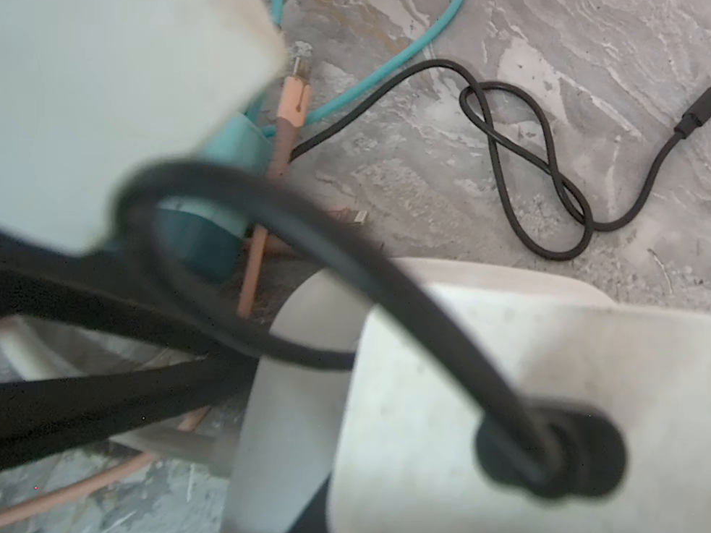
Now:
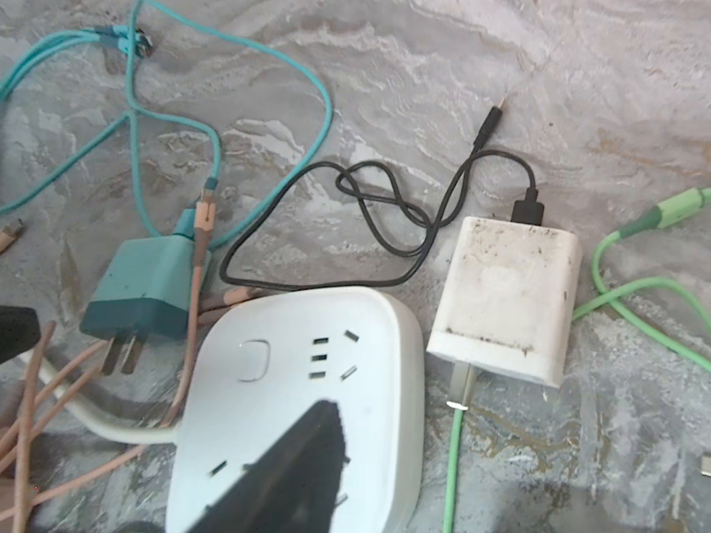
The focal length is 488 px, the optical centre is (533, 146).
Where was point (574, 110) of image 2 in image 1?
out of view
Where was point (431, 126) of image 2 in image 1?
[628, 46]
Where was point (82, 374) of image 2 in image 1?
hidden
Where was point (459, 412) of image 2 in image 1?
hidden
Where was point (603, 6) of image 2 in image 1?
out of view
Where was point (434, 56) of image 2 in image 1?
out of view
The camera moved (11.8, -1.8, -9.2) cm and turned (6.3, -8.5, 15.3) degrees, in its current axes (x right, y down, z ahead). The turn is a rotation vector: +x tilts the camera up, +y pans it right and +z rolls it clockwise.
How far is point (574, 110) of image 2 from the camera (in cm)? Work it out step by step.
In image 1: out of view, so can't triangulate
Depth by eye ≈ 27.1 cm
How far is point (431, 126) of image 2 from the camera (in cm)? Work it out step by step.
In image 1: (628, 46)
Lens distortion: small
With the camera's turn undone = (628, 46) rotated by (-6.3, 8.5, -15.3) degrees = (679, 66)
Parallax in x = 679 - 431 = 248 px
Pixels from centre = 679 - 533 = 146 px
Depth = (focal length · move right - pixels from centre · move ahead) / parallax = (488 · 11.8 - 146 · (-9.2)) / 248 = (5758.4 - (-1343.2)) / 248 = 7101.6 / 248 = 28.6 cm
